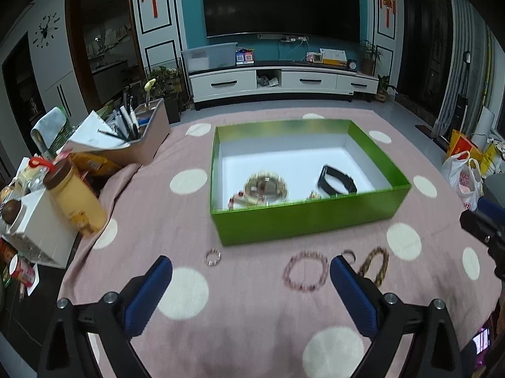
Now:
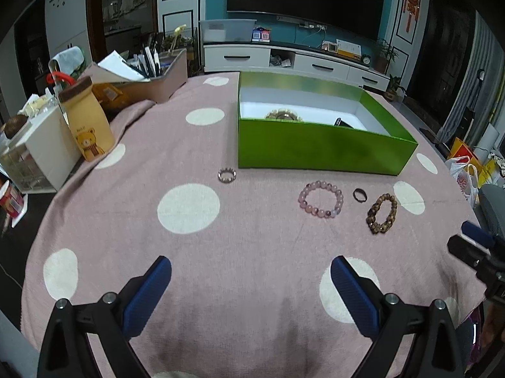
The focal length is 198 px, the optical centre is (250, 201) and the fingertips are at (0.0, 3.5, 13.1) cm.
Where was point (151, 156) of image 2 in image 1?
[141, 237]
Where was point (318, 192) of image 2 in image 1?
[303, 264]
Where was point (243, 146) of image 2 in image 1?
[223, 232]
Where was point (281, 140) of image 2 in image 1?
[262, 221]
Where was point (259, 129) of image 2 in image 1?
[236, 217]
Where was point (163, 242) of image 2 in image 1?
[164, 326]
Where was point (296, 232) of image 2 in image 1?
[281, 310]
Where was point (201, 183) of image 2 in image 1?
[190, 268]
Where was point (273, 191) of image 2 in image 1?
[257, 270]
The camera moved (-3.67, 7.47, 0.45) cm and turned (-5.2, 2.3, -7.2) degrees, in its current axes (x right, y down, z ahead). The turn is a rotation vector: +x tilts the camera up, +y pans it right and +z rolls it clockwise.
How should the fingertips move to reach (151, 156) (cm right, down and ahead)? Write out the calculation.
Same point in image 1: (141, 237)
Lens distortion: too large to triangulate
Depth ≈ 26.1 cm
Right of the camera ≈ -14.6 cm
Down from the camera ≈ -6.5 cm
Offset = (right, down, depth) - fingertips = (-14.6, -6.5, 26.1) - (0.0, 3.5, 13.1) = (-14.6, -10.0, 13.0) cm
Between the fingers? no
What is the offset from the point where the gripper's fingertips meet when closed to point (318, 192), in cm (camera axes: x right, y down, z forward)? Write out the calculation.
Same point in image 1: (303, 264)
Lens distortion: too large to triangulate
Depth ≈ 23.6 cm
Right of the camera ≈ 8.5 cm
Down from the camera ≈ -1.0 cm
Offset = (right, down, depth) - fingertips = (8.5, -1.0, 23.6) - (0.0, 3.5, 13.1) = (8.5, -4.5, 10.5) cm
Between the fingers? no
